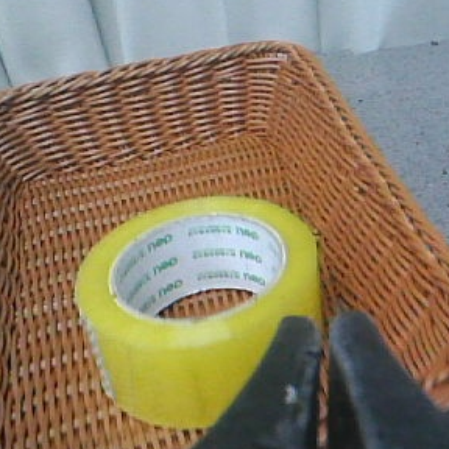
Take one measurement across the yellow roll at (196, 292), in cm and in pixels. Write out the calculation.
Physical span ≈ 11.6 cm
Edges: (103, 382), (285, 209)
Span in pixels = sqrt((285 - 103)^2 + (382 - 209)^2) = 251 px
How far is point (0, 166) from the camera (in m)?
0.50
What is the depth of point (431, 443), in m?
0.07
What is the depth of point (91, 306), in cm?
33.1
